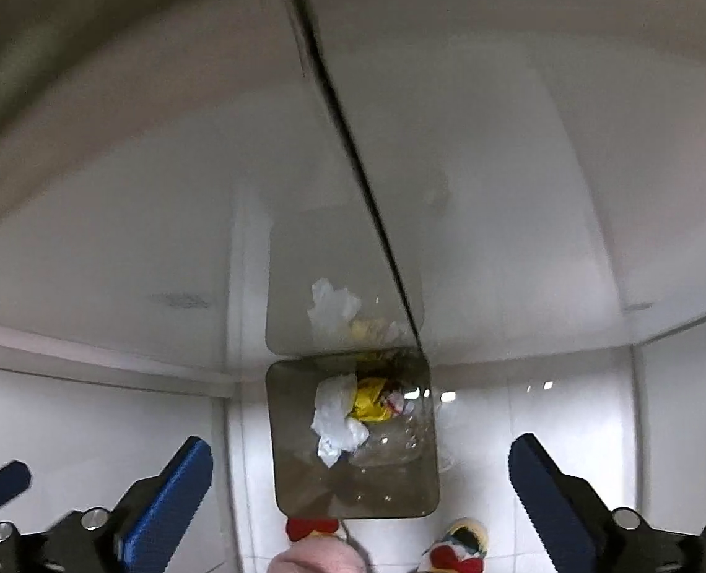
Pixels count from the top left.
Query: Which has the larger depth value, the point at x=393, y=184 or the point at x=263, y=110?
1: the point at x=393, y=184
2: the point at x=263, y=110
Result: 1
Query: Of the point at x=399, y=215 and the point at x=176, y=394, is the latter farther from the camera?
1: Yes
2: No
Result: 1
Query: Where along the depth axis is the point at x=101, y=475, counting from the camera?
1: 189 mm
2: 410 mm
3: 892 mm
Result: 2
